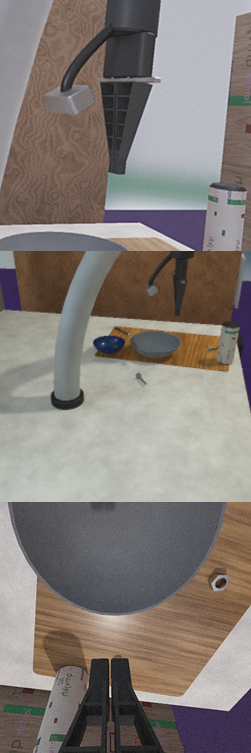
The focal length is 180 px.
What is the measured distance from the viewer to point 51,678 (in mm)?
308

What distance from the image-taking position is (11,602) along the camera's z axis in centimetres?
22.7

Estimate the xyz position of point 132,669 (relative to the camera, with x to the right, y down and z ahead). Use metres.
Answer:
(0.011, 0.069, 0.307)

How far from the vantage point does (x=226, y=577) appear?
222 mm

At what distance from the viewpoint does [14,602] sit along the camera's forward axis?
0.227 m

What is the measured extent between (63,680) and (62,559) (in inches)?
6.63

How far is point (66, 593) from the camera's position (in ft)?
0.606

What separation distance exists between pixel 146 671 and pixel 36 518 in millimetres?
258

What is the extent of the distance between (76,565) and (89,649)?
13.0 centimetres

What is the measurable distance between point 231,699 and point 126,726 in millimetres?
303

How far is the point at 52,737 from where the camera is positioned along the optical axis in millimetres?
195

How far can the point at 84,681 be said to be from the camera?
0.280m

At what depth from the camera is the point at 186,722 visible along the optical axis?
6.863 feet

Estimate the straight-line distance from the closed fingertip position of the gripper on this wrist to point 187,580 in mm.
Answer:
125

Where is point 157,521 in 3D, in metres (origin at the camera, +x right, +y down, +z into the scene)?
(0.032, -0.107, 0.188)

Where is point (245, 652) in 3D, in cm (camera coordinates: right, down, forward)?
(19.0, 4.0, 31.0)

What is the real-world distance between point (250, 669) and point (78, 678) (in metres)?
0.291

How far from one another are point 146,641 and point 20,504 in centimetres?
21.5

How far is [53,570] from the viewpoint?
7.05 inches
